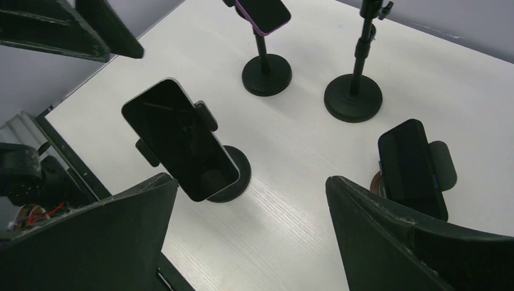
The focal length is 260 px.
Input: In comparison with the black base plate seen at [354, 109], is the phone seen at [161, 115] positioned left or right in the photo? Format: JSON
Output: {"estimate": "left"}
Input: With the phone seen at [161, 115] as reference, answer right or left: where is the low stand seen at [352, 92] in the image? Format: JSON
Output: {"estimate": "right"}
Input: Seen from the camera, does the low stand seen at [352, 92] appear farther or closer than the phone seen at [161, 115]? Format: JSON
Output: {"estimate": "farther"}
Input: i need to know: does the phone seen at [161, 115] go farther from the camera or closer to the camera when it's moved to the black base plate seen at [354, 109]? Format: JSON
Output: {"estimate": "farther"}
